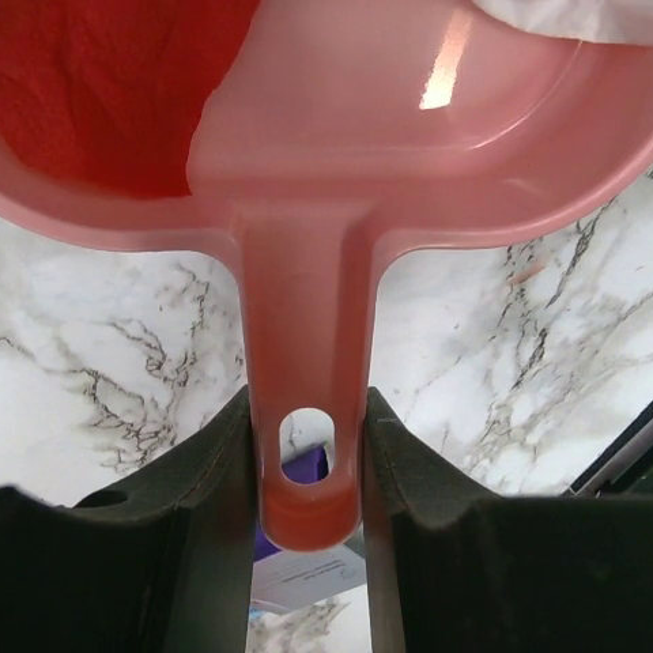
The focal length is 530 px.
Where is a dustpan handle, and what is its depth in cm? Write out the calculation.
Position in the image: (306, 282)
Edges: (249, 376), (366, 376)
Size in the image = 366 − 249 = 117 px
Real size ≈ 2.5 cm
Distance = focal length × real size ÷ size in the image = 530 × 2.5 ÷ 117 = 11.3 cm
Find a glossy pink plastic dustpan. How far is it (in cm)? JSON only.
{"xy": [378, 129], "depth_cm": 11.7}
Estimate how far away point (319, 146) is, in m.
0.117
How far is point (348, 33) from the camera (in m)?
0.107
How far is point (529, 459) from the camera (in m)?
0.244
